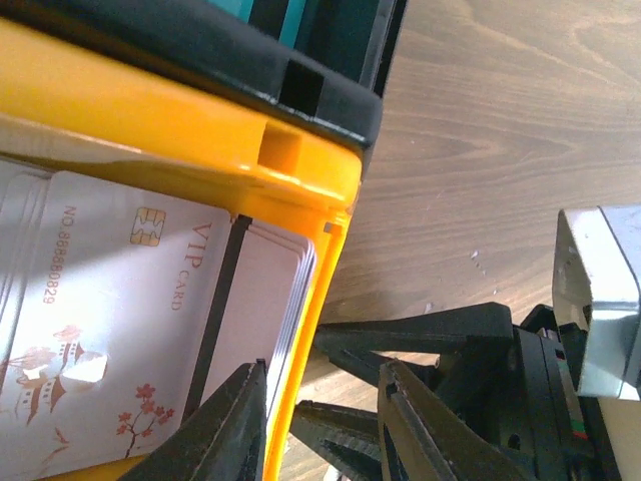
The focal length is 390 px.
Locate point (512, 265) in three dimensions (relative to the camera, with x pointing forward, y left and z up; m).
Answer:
(0.261, -0.129, -0.014)

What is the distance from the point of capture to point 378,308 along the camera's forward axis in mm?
197

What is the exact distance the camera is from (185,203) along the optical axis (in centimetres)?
10.5

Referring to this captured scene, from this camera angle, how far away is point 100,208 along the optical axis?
93 mm

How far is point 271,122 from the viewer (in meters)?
0.06

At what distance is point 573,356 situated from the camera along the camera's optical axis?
0.447 feet

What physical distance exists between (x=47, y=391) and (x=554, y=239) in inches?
12.16

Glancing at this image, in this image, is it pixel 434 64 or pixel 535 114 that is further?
pixel 535 114

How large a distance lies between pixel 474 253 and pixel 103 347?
19.9 cm

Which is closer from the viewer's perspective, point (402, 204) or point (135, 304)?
point (135, 304)

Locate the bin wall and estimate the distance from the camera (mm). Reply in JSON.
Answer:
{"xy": [150, 130], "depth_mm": 52}

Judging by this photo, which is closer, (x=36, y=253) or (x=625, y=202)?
(x=36, y=253)

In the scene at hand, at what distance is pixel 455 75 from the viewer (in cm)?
19.2

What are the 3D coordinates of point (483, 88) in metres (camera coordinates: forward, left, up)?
(0.206, -0.087, 0.082)

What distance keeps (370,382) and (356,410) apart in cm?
4.4

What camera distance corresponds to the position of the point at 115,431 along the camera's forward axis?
0.11 metres

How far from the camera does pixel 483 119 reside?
211 millimetres

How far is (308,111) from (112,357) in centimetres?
8.4
